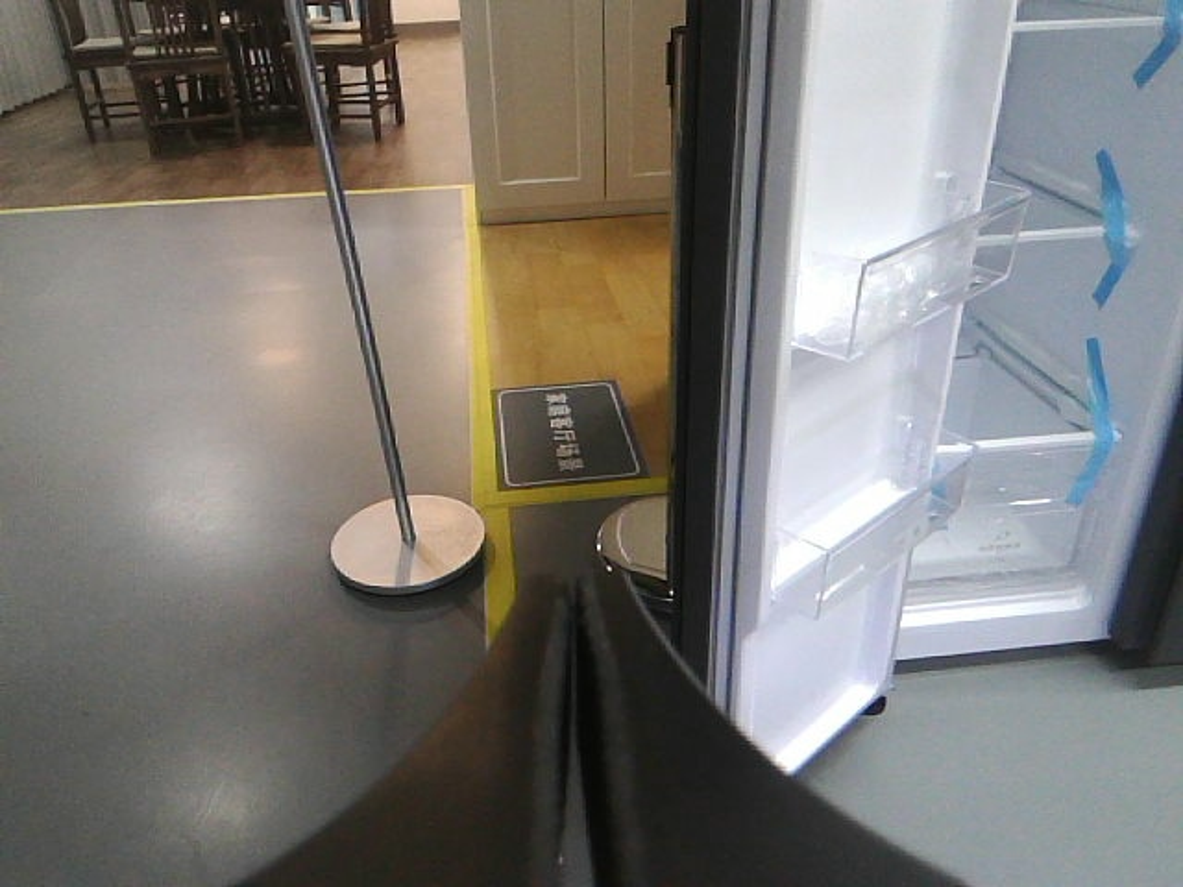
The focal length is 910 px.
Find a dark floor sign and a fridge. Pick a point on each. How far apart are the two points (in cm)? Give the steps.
Dark floor sign: at (561, 433), depth: about 199.4 cm
Fridge: at (930, 193), depth: about 85.4 cm
Difference across the image: about 43.7 cm
Depth difference = 199.4 - 85.4 = 114.0 cm
Distance = sqrt(difference across the image^2 + depth difference^2) = sqrt(43.7^2 + 114.0^2) = 122.1 cm
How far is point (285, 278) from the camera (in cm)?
296.7
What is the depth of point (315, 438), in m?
2.025
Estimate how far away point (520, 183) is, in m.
3.459
